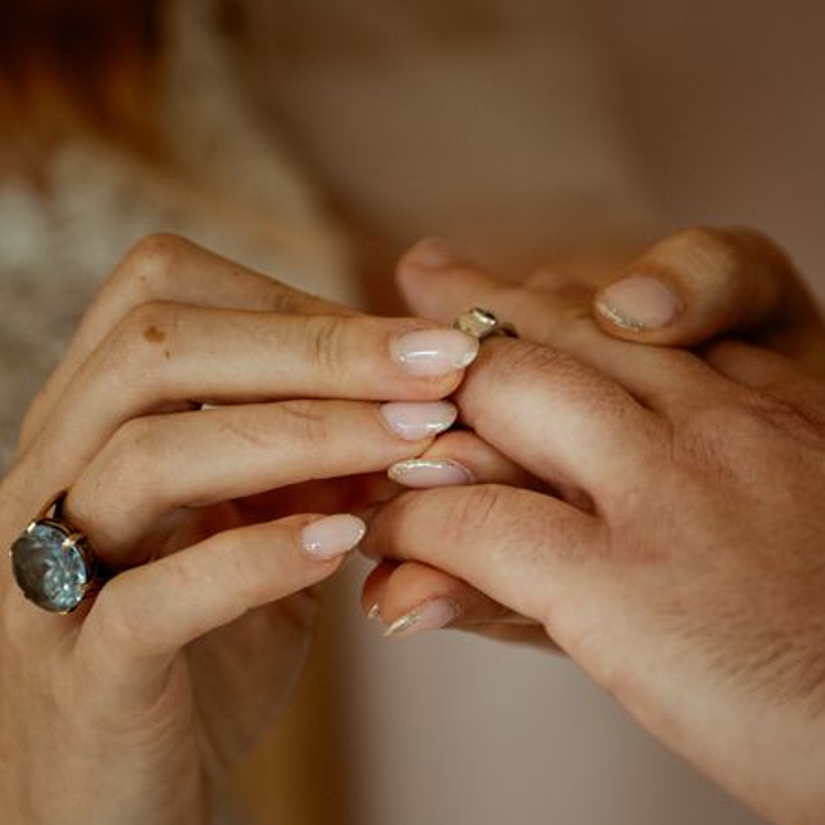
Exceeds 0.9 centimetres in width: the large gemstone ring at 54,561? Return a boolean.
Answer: True
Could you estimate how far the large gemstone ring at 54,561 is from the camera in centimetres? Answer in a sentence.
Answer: The camera depth at the large gemstone ring at 54,561 is 31.1 centimetres.
